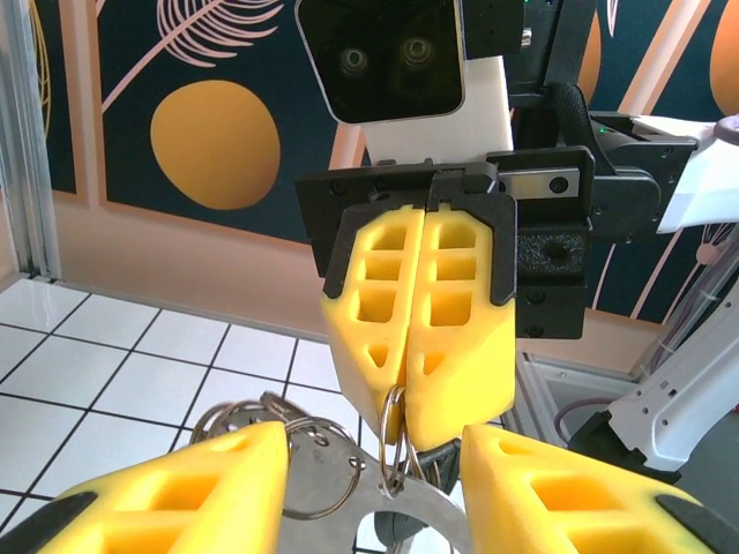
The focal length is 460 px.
Estimate how far the spot at pixel (449, 386) lies from the spot at pixel (717, 368) in the physical scene.
[1] 40.0 cm
[2] 70.2 cm
[3] 123.1 cm
[4] 216.0 cm
1

Which object lies further away from the lens, the spot at pixel (423, 376) or the spot at pixel (678, 440)?
[1] the spot at pixel (678, 440)
[2] the spot at pixel (423, 376)
1

the spot at pixel (449, 386) further from lens than the spot at pixel (356, 428)
[1] Yes
[2] No
2

Judging from the image, how far is the spot at pixel (423, 376) from the spot at pixel (150, 267)?
[1] 43.6 cm
[2] 71.0 cm
2

Which one is more distant from the lens: the spot at pixel (150, 267) or the spot at pixel (619, 432)?
[1] the spot at pixel (150, 267)
[2] the spot at pixel (619, 432)
1

I want to know how far the spot at pixel (717, 368) is from the camera.
[1] 24.4 cm
[2] 38.5 cm
2

